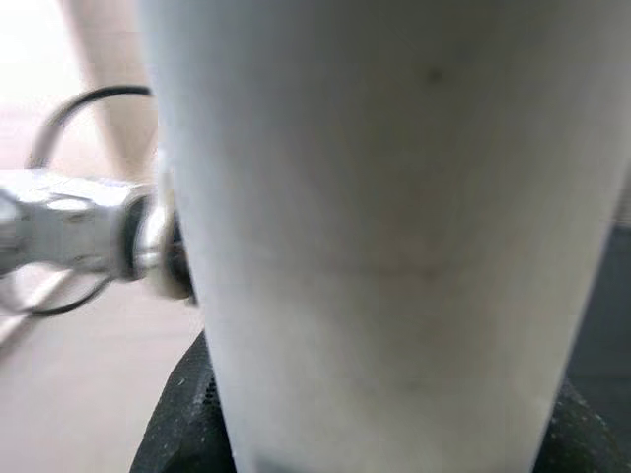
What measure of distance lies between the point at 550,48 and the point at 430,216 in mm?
19

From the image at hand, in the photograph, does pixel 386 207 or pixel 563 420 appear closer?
pixel 386 207

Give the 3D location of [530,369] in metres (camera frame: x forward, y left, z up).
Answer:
(0.055, -0.030, -0.019)

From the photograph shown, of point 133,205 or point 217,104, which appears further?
point 133,205

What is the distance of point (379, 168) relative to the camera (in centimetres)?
4.0

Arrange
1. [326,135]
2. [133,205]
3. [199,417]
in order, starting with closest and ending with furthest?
[326,135] < [199,417] < [133,205]

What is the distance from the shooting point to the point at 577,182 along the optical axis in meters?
0.044

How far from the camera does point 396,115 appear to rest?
0.038 meters

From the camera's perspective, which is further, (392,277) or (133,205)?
(133,205)

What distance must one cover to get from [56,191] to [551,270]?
0.259 m

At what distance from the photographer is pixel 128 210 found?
0.663ft

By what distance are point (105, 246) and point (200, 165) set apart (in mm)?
191

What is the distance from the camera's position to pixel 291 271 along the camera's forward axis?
0.047m

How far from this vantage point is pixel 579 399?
0.217 feet

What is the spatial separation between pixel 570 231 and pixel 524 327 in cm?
1.3

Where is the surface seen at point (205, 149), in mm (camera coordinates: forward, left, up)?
(46, 13, 9)

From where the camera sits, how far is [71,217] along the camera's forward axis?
0.737ft

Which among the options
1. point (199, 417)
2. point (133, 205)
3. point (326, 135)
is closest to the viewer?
point (326, 135)

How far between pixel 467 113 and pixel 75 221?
0.785 ft

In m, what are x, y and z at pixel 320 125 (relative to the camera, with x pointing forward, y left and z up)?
(0.040, 0.000, 0.011)

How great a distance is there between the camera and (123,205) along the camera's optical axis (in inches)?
7.99

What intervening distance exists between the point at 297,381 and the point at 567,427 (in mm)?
45

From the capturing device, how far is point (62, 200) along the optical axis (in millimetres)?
227
